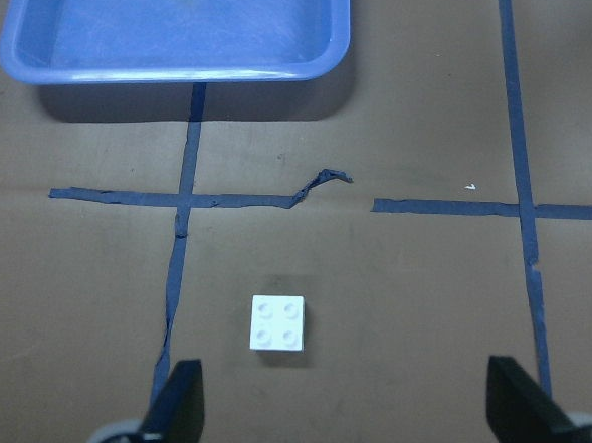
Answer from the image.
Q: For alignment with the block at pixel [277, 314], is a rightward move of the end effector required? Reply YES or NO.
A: NO
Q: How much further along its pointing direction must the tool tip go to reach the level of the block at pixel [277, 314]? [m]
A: ~0.126 m
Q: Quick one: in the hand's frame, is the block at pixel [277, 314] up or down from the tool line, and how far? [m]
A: down by 0.026 m
